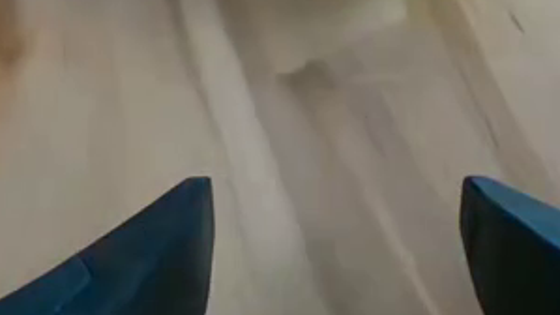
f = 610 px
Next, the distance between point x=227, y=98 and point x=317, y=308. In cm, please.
5.4 centimetres.
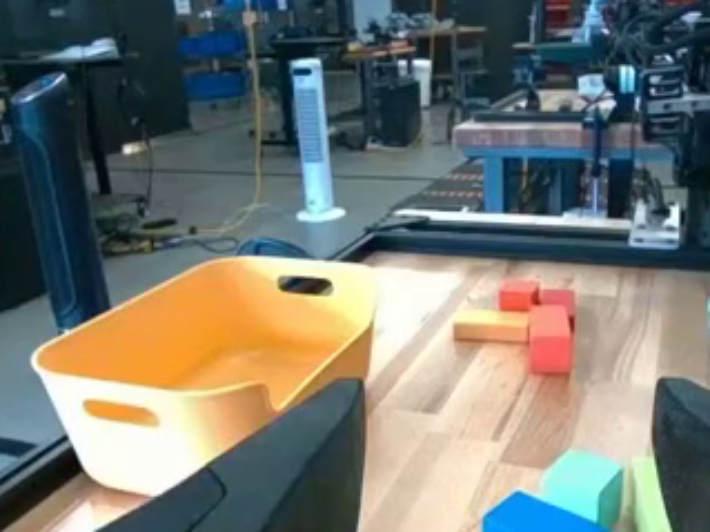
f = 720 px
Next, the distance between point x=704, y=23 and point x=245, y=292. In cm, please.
45.8 centimetres.
